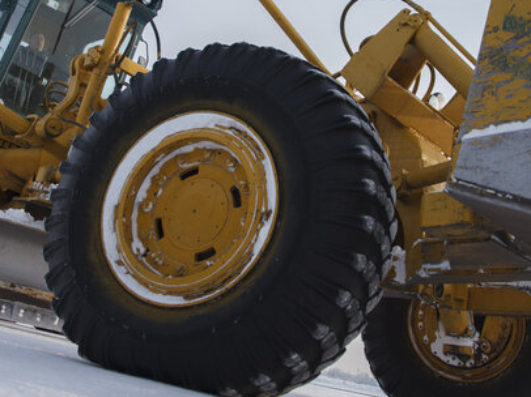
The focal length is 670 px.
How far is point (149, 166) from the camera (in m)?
3.205
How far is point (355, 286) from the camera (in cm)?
250.1
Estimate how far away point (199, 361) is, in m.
2.601
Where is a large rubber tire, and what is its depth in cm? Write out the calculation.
Position in the image: (275, 277)
Edges: (110, 366), (340, 86)
Size in pixels = sqrt((340 - 110)^2 + (366 - 86)^2) = 362 px
True size: about 148.0 cm
Distance from the camera = focal length * true size / size in pixels = 670 * 148.0 / 362 = 273.9 cm
